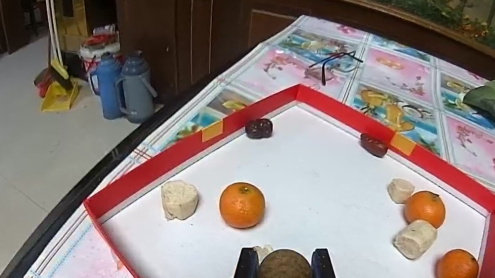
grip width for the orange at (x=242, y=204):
3.1 centimetres
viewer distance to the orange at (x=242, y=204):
19.5 centimetres
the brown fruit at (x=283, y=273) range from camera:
10.2 centimetres
